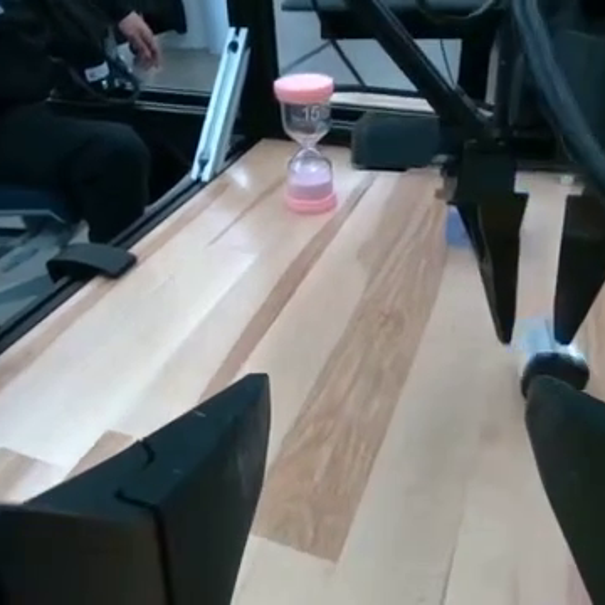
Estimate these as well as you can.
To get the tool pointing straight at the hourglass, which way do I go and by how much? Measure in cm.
left 4.4, then up 2.2
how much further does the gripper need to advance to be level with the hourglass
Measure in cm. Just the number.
35.0
